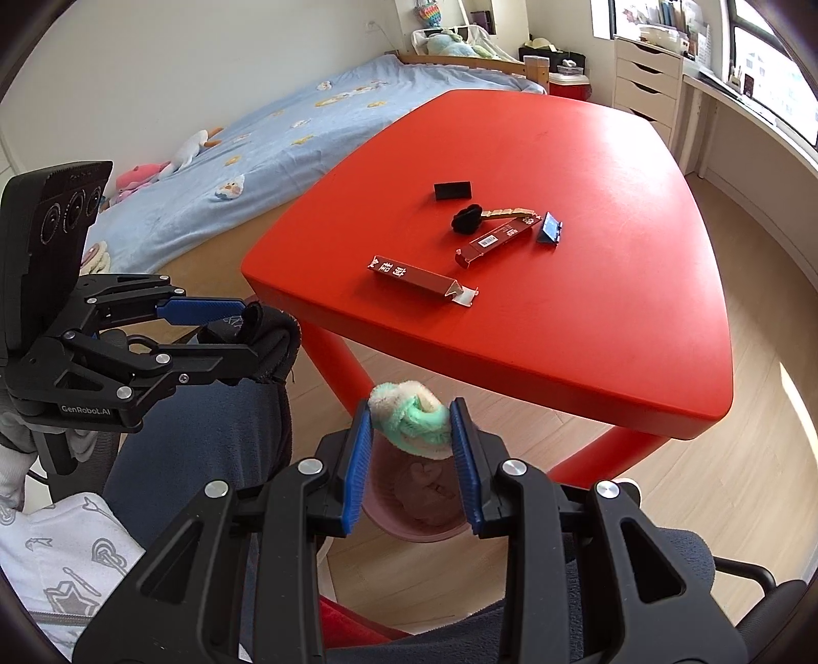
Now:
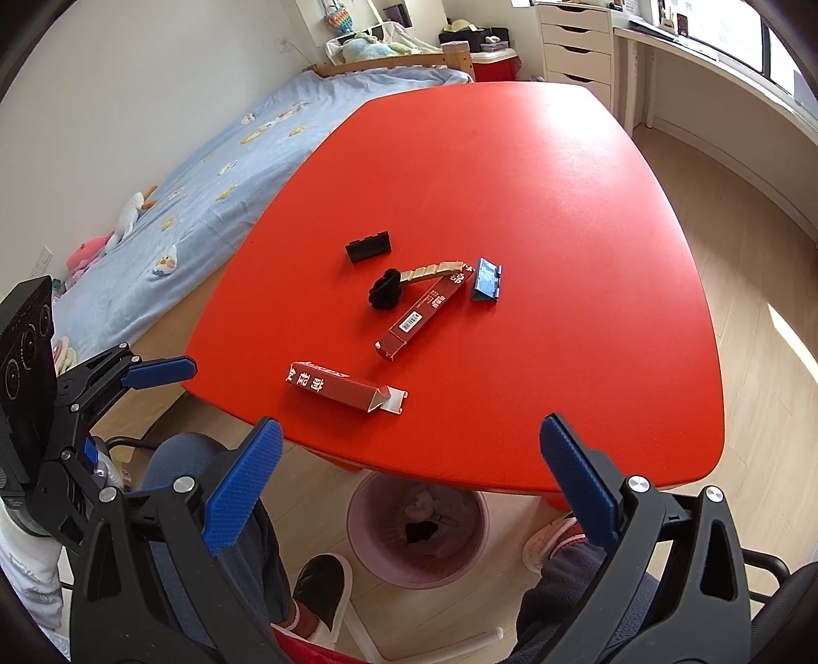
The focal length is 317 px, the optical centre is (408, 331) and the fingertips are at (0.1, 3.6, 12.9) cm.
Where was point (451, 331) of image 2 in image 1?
[517, 258]
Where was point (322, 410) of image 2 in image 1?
[395, 299]
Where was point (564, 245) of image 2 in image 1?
[612, 223]
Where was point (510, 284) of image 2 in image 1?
[566, 239]
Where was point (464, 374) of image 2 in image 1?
[526, 288]
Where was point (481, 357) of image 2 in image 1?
[541, 280]
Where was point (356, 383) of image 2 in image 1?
[436, 274]
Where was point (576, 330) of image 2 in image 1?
[617, 281]
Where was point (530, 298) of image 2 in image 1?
[582, 252]
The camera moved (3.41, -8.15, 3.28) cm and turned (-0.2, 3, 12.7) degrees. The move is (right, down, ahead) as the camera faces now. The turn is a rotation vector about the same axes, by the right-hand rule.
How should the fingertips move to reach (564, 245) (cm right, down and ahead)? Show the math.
In image 1: (612, 223)
Lens distortion: too large to triangulate
Estimated depth ≈ 24.0 cm
Right of the camera ≈ 13.4 cm
Down from the camera ≈ -7.4 cm
Offset = (right, down, depth) − fingertips = (13.4, -7.4, 24.0) − (0.1, 3.6, 12.9) = (13.3, -11.0, 11.1) cm
Between the fingers? no
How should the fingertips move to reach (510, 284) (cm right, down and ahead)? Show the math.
In image 1: (566, 239)
Lens distortion: too large to triangulate
Estimated depth ≈ 23.5 cm
Right of the camera ≈ 7.9 cm
Down from the camera ≈ -3.6 cm
Offset = (right, down, depth) − fingertips = (7.9, -3.6, 23.5) − (0.1, 3.6, 12.9) = (7.8, -7.2, 10.6) cm
Between the fingers? no
